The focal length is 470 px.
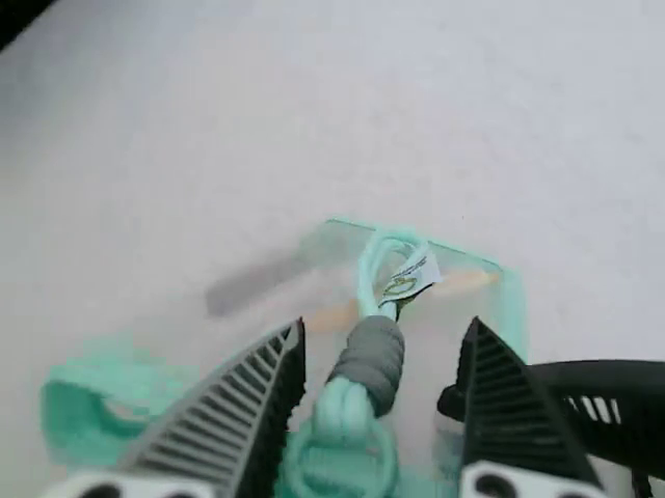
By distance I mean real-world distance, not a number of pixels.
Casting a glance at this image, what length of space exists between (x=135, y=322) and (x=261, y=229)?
114mm

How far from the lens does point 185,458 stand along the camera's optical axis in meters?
0.084

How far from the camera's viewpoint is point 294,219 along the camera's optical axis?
13.31 inches

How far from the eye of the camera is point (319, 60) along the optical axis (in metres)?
0.359

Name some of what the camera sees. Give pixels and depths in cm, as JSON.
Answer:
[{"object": "light wooden stick", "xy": [464, 281], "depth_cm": 31.0}, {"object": "pouch", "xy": [335, 258], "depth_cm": 32.7}]

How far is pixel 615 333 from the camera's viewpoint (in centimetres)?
28.9

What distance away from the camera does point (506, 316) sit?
30.2 cm

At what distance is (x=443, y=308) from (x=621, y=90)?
0.191 meters

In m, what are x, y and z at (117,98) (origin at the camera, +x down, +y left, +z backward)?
(-0.125, 0.175, -0.382)

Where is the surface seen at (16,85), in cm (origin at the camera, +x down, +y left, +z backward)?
(-14.2, 27.1, -39.9)

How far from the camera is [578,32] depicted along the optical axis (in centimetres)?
33.1

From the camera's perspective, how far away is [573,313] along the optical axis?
29.5cm

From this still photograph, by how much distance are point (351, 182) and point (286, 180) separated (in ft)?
0.160

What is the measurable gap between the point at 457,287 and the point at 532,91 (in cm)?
14.7

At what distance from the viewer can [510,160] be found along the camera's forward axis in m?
0.320
